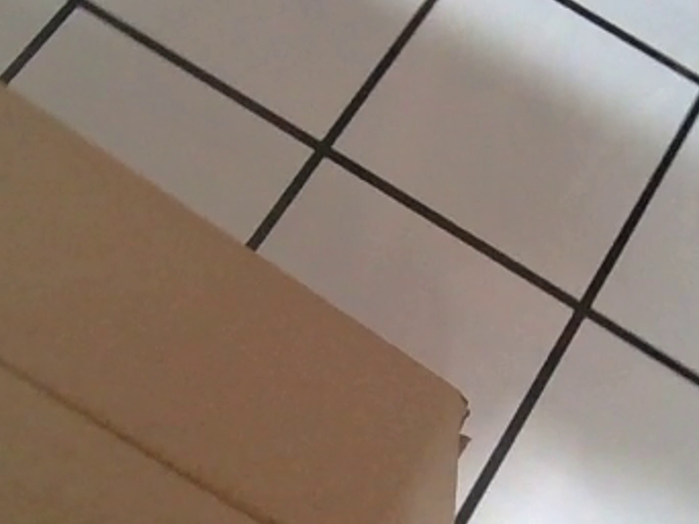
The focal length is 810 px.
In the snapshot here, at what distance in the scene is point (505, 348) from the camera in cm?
25.3

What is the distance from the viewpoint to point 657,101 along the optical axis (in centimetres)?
29.0

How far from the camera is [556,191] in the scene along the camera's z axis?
274mm

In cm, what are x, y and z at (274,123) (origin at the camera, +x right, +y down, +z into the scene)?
(-2.5, -4.5, 27.6)

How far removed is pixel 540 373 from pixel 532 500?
40mm

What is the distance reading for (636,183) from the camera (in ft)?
0.911

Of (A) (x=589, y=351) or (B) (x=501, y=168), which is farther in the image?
(B) (x=501, y=168)

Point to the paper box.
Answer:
[21, 365]

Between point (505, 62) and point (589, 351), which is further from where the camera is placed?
point (505, 62)

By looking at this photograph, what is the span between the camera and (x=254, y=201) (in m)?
0.265

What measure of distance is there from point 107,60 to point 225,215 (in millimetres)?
69

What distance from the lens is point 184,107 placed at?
275 millimetres

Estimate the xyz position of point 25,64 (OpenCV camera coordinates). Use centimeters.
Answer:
(-10.7, -6.5, 27.7)

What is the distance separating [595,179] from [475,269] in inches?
2.16

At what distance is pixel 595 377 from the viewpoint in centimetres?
25.2

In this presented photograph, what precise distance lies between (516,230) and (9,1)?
7.38 inches

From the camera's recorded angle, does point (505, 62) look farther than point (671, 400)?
Yes

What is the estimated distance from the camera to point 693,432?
248 mm
